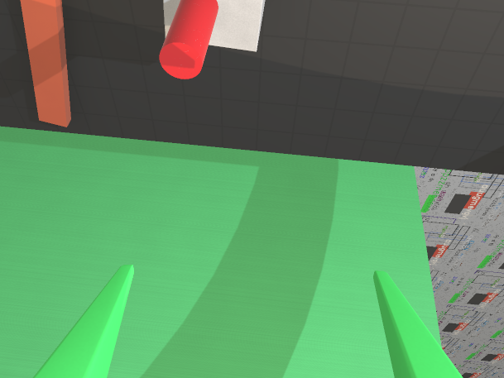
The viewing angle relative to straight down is 52°.
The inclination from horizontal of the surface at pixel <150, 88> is 0°.
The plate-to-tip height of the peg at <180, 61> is 56 millimetres.
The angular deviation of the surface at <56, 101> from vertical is 90°.
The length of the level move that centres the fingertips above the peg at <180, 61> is 52 millimetres.
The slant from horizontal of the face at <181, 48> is 1°.
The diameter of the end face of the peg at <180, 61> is 23 millimetres.
